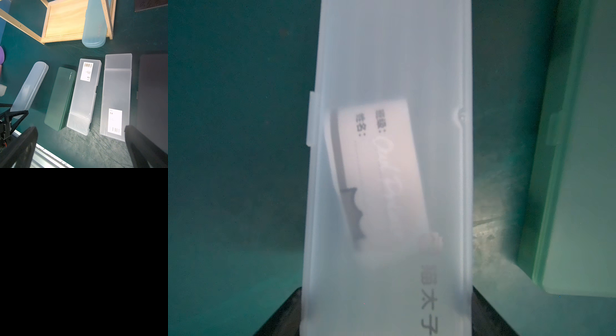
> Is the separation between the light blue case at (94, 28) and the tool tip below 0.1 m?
No
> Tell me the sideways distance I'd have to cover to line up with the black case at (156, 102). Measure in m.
right by 0.181
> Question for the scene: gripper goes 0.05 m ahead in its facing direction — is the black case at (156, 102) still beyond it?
Yes
